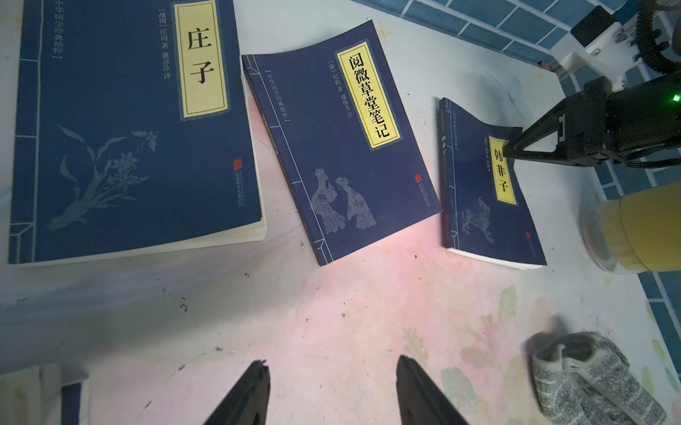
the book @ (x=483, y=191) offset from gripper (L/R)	right 18 cm
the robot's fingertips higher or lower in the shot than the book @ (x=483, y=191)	lower
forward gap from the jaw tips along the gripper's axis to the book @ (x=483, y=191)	21 cm
